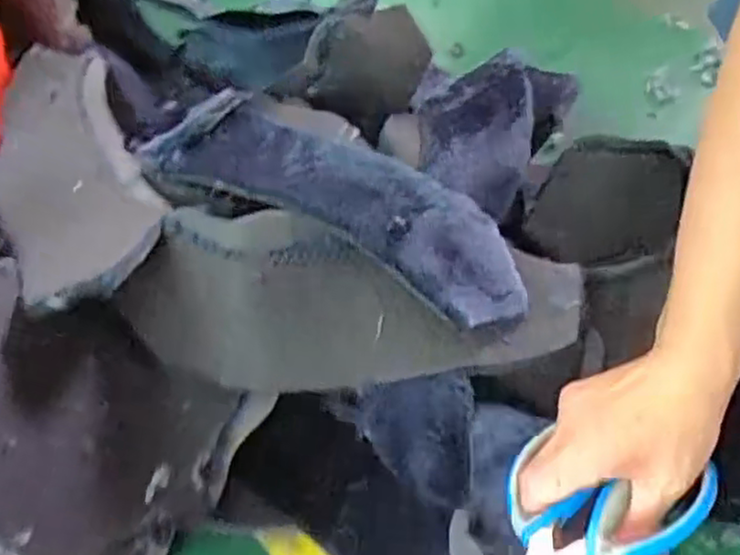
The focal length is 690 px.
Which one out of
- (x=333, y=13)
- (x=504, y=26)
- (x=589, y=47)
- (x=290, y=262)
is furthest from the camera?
(x=504, y=26)

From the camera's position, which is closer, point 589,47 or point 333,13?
point 333,13

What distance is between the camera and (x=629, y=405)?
347 millimetres

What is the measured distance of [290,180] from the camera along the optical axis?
16.45 inches

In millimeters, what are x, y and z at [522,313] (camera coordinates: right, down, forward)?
(90, 21, 410)

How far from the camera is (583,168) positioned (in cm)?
50.9

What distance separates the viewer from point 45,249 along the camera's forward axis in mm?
441

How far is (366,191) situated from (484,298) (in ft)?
0.310

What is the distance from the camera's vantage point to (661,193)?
507mm

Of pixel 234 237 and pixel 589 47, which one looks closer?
pixel 234 237

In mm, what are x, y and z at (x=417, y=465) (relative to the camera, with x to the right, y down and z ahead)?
(30, 117, 427)

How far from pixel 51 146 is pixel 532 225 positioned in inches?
14.28

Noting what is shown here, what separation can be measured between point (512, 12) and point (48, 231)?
0.861 meters

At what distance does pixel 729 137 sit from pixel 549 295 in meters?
0.132

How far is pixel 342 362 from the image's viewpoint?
0.395 metres

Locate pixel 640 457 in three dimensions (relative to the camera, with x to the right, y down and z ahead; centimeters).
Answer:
(13.4, 9.0, 34.3)

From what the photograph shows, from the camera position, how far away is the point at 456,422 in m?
0.404

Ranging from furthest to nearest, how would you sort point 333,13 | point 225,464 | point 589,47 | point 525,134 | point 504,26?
point 504,26 → point 589,47 → point 333,13 → point 525,134 → point 225,464

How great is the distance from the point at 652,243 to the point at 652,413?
0.214m

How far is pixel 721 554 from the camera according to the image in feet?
1.451

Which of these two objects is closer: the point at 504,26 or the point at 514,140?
the point at 514,140

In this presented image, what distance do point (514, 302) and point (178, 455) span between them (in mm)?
227

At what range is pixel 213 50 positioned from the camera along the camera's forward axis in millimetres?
679
